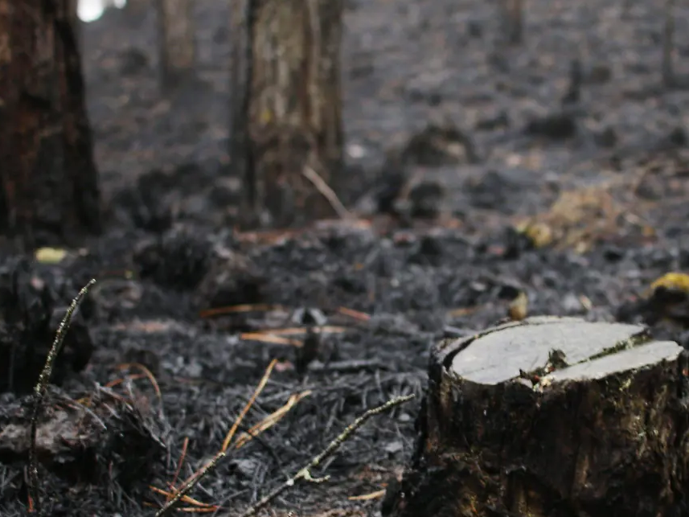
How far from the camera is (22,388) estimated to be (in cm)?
313

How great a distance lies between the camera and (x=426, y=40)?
14.7m

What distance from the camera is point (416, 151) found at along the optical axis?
9562mm

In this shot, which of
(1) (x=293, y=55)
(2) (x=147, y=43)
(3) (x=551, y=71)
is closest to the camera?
(1) (x=293, y=55)

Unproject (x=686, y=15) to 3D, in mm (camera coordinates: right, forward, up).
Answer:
(5661, 14066, 4067)

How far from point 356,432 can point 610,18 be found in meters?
13.0

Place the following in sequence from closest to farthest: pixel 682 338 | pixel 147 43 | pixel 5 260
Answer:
pixel 682 338, pixel 5 260, pixel 147 43

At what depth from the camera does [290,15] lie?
6.68 m

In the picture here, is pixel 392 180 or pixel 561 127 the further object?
pixel 561 127

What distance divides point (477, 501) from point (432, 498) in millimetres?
135

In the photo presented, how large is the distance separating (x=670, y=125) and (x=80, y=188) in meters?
7.02

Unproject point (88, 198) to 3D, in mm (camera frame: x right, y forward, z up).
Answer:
(-1566, 5953, 370)

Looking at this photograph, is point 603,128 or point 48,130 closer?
point 48,130

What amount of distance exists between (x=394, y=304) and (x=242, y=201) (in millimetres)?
2524

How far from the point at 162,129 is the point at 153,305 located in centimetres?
833

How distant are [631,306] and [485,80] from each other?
29.3 ft

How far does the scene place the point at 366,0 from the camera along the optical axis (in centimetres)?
1663

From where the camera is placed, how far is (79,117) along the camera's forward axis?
595 cm

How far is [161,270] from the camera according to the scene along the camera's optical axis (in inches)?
197

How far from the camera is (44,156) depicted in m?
5.75

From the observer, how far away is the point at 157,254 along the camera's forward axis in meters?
5.16

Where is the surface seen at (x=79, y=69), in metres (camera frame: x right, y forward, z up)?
(-1.60, 5.93, 1.16)
